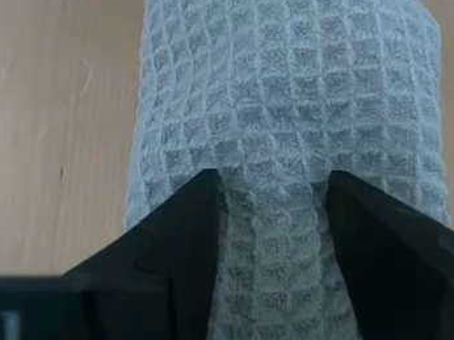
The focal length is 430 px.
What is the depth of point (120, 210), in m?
0.130
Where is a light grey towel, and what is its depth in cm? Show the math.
Location: (289, 74)
Edge pixels: (137, 125), (438, 125)
Span in pixels = 438 - 137 = 301 px
Physical span ~ 8.1 cm
Distance = focal length * physical span / span in pixels = 430 * 8.1 / 301 = 11.6 cm
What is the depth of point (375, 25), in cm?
11.1
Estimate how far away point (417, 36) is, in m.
0.116
